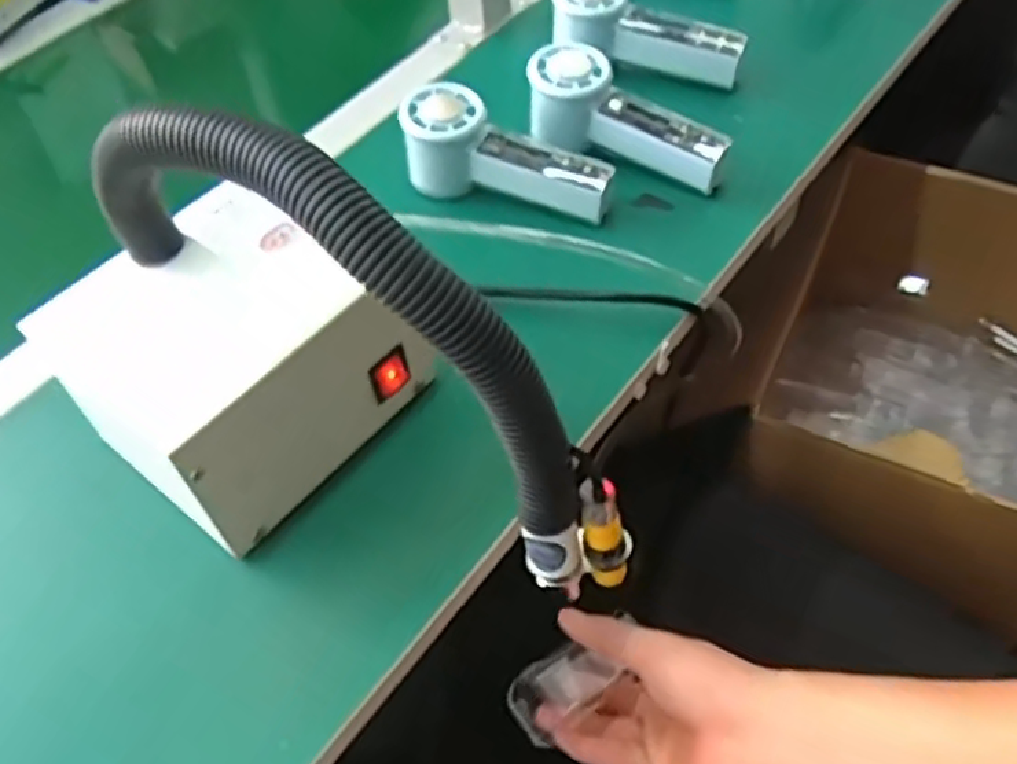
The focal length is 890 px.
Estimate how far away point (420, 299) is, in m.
0.340
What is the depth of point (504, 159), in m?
0.584
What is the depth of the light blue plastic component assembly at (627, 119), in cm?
62.7
